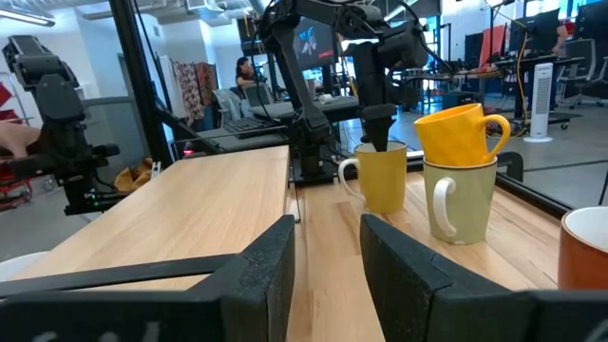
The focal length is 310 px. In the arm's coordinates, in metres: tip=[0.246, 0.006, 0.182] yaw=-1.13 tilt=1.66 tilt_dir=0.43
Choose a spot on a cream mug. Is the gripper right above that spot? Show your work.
Cream mug: pixel (457, 199)
Going straight down, the gripper lands: below the picture
Gap right in the picture ≈ 0.187 m
Gap up in the picture ≈ 0.293 m
Picture right, in the arm's axes = (cos(yaw), sin(yaw)) = (cos(-1.13), sin(-1.13)) = (0.427, -0.904)
Picture up, in the arm's axes = (-sin(yaw), cos(yaw)) = (0.904, 0.427)
Move = gap right * picture right + gap up * picture up = 0.187 * (0.427, -0.904) + 0.293 * (0.904, 0.427) = (0.345, -0.044) m
New position = tip + move = (0.246, 0.006) + (0.345, -0.044) = (0.591, -0.038) m
Distance to move = sqrt(0.345^2 + (-0.044)^2) = 0.348 m
Lined up (within 0.02 m)? 0.348 >= 0.02, so no
